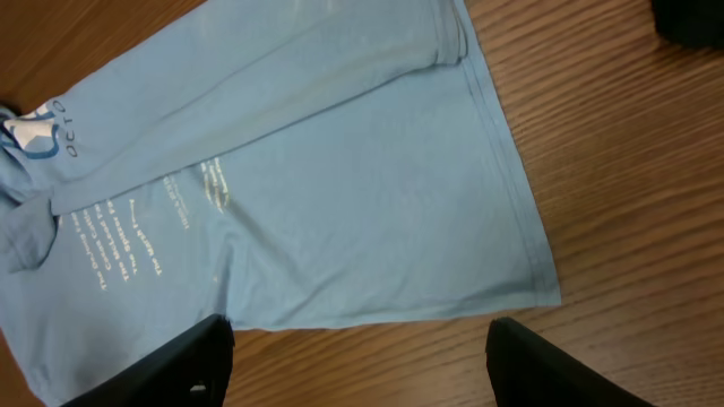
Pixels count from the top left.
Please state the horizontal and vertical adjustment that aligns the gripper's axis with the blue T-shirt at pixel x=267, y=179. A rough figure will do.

8 cm left and 5 cm down.

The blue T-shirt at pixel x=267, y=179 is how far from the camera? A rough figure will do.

About 33 cm.

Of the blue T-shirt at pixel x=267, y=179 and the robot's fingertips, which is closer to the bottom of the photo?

The robot's fingertips.

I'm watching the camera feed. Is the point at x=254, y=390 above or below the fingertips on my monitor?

Below.

